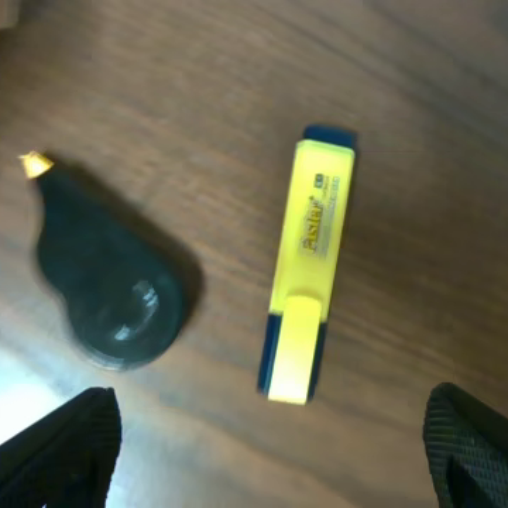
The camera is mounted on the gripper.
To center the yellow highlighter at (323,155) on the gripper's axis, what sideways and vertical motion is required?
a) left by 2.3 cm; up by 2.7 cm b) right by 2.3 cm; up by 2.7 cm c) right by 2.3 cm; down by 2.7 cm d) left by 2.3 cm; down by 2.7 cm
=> b
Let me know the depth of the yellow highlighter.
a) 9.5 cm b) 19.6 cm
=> b
